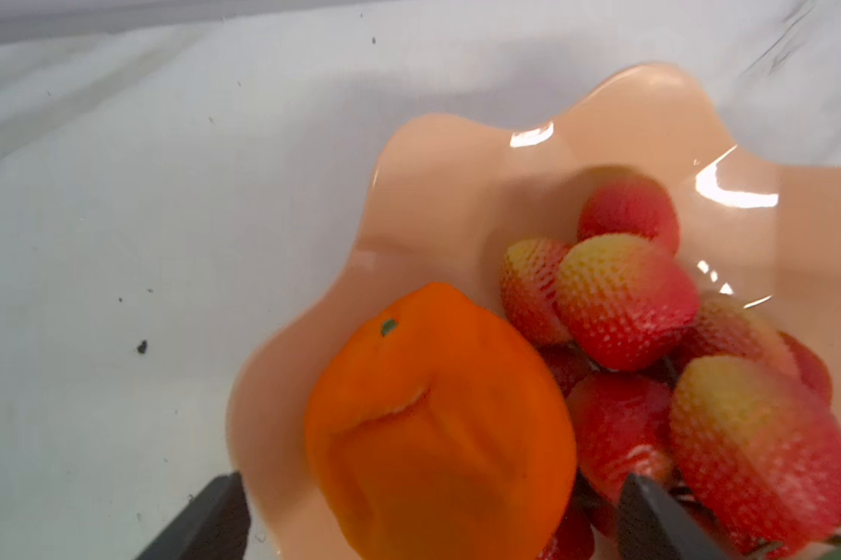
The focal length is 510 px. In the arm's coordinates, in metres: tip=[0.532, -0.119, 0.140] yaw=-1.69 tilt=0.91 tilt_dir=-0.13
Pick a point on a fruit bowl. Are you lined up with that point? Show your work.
Fruit bowl: at (827, 244)
Going straight down, the gripper lands at: (433, 506)
Gap right in the image ≈ 0.149 m
Gap up in the image ≈ 0.078 m
Image right, in the arm's axes = (cos(yaw), sin(yaw)) = (cos(-1.69), sin(-1.69)) = (-0.119, -0.993)
Image up, in the arm's axes = (-sin(yaw), cos(yaw)) = (0.993, -0.119)
Move = gap right * image right + gap up * image up = 0.149 * (-0.119, -0.993) + 0.078 * (0.993, -0.119) = (0.060, -0.157) m
Target = tip + move = (0.532, -0.119) + (0.060, -0.157) = (0.592, -0.276) m
Length of the move = sqrt(0.060^2 + (-0.157)^2) = 0.168 m
Lined up (within 0.02 m)? 0.168 >= 0.02, so no
